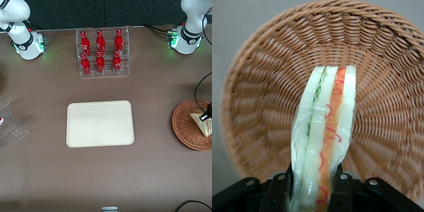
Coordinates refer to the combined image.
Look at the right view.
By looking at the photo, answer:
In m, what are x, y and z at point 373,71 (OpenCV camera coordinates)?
(0.075, -0.047, 0.229)

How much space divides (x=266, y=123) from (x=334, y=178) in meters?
0.167

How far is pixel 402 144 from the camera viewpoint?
0.787 feet

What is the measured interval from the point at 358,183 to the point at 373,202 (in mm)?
19

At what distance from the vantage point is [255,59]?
0.218m

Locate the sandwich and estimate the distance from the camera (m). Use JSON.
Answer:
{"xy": [323, 137], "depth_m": 0.140}

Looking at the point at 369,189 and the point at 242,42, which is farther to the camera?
the point at 242,42

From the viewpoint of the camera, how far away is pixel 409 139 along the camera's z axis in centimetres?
23.5

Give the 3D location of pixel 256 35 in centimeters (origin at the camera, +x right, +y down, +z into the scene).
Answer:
(-7.0, -8.0, 20.2)

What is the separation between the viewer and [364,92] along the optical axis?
0.235m

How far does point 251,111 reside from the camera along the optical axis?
253mm

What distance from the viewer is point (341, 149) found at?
136mm

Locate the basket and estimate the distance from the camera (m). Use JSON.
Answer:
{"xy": [400, 110], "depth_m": 0.233}

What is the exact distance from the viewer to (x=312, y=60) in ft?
0.780

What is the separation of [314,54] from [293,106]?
8.0cm

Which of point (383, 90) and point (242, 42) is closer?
point (383, 90)

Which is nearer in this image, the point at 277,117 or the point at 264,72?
the point at 264,72

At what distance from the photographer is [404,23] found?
17.9cm

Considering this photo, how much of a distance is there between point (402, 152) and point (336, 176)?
0.165 meters
